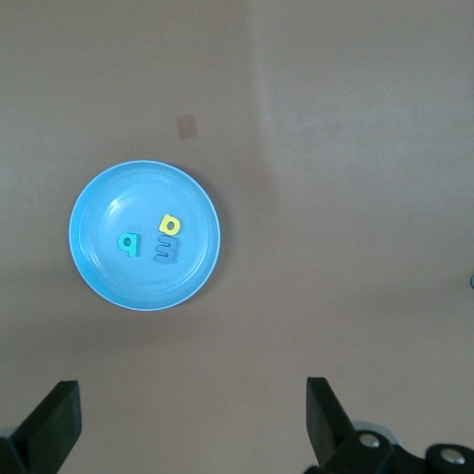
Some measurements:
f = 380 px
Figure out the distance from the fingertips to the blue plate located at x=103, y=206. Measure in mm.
Straight-line range from the fingertips to the blue plate: 390 mm.
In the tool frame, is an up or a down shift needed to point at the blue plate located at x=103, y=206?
To aim directly at the blue plate located at x=103, y=206, the end effector must shift, in its own frame, up.
